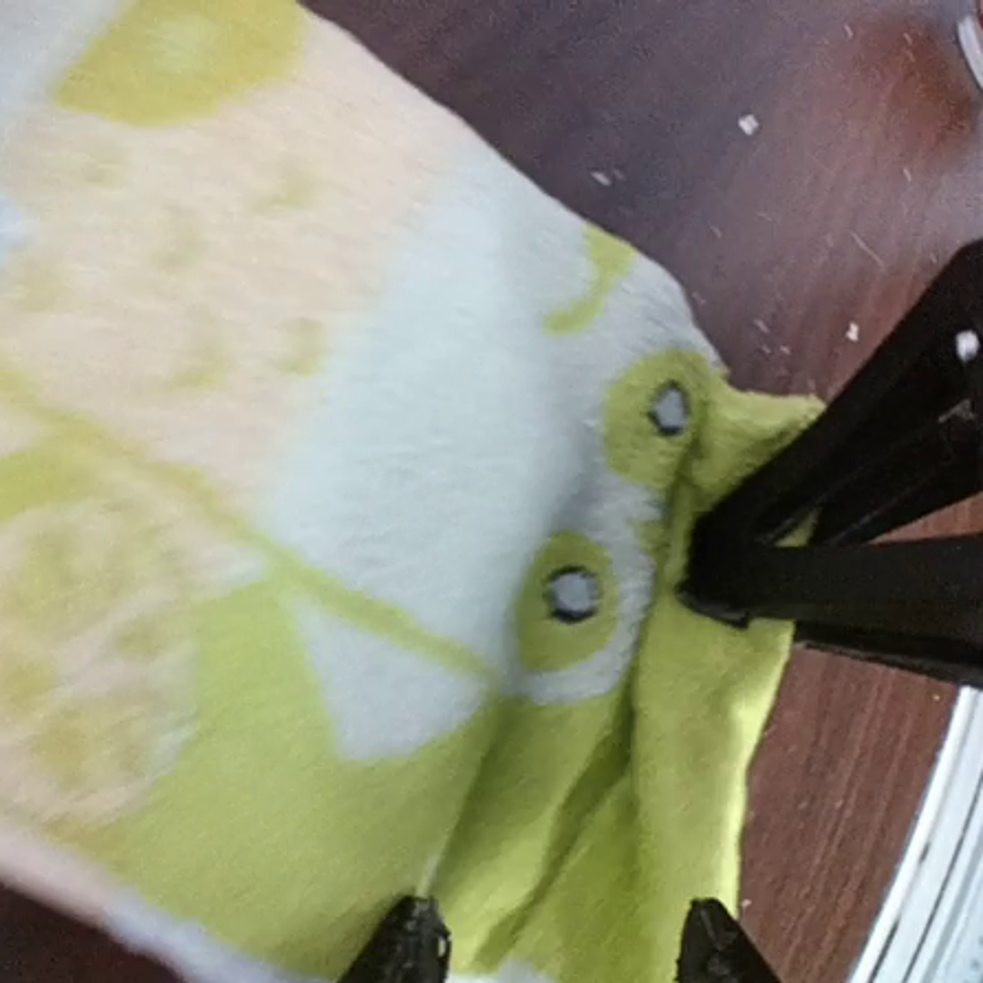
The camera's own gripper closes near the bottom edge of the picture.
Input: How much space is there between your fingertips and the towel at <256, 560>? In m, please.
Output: 0.065
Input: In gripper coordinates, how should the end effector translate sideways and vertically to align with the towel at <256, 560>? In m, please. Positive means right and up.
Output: -0.040, 0.047
